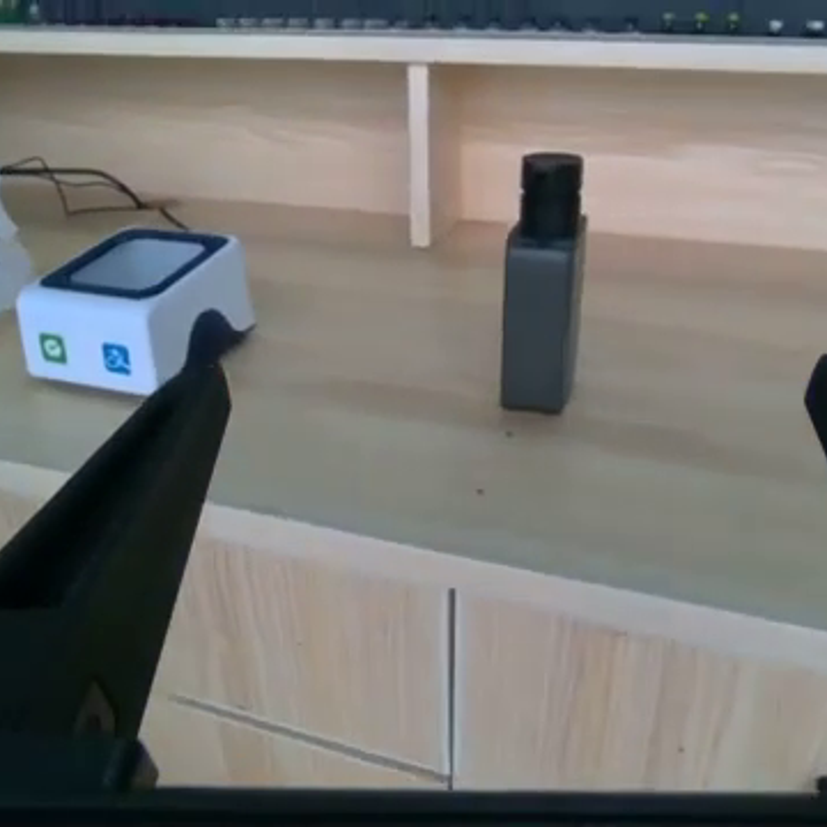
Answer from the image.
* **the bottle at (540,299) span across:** 3.7 centimetres.
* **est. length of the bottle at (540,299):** 13.0 centimetres.
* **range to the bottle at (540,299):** 37.4 centimetres.
